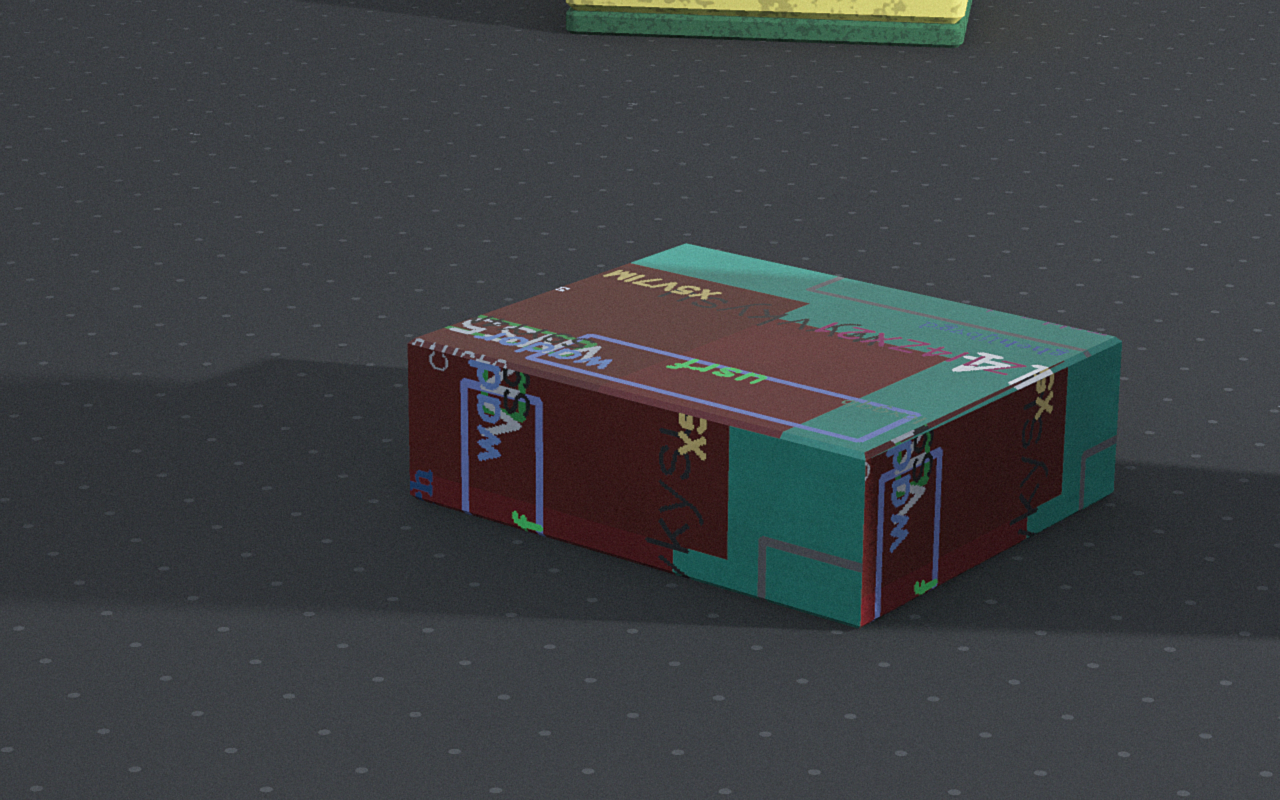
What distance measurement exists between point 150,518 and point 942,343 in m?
0.12

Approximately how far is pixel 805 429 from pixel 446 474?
6.7 centimetres

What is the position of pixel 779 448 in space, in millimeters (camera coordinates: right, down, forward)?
(20, 7, 447)

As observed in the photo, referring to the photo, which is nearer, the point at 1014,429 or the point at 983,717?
the point at 983,717

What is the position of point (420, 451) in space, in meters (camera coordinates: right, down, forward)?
(-0.034, 0.008, 0.491)

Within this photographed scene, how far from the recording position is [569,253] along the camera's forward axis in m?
0.63

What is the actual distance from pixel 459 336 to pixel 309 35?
1.128 ft

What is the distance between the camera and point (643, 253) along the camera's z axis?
0.63m

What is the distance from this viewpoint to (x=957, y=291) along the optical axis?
1.983 feet

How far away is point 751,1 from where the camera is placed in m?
0.81

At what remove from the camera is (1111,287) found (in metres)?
0.61

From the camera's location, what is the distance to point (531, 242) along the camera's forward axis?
635 mm

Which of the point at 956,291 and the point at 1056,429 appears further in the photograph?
the point at 956,291

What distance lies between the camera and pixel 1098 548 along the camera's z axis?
47.8cm

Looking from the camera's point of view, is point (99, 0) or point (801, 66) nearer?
point (801, 66)

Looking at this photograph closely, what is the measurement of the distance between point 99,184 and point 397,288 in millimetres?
102

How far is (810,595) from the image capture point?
450 mm

